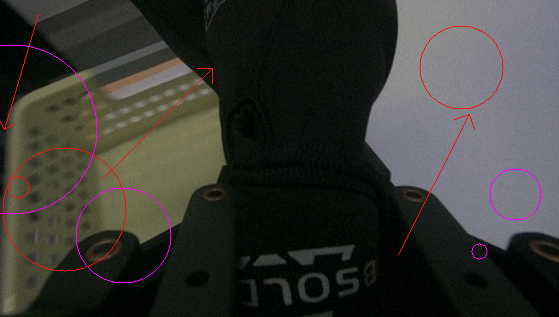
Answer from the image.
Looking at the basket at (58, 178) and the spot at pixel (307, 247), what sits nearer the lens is the spot at pixel (307, 247).
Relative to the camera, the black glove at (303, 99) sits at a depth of 7 centimetres.
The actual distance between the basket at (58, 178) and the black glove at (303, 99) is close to 25 centimetres.
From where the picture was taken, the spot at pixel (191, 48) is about 12 centimetres away.
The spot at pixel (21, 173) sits 20 centimetres from the camera.
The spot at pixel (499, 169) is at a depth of 24 centimetres.
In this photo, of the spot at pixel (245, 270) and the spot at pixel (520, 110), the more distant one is the spot at pixel (520, 110).
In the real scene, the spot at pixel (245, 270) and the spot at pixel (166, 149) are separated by 25 centimetres, point to point.
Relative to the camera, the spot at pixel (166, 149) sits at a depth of 28 centimetres.
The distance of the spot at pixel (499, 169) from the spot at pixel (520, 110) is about 7 centimetres.
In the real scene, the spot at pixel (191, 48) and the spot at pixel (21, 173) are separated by 18 centimetres, point to point.
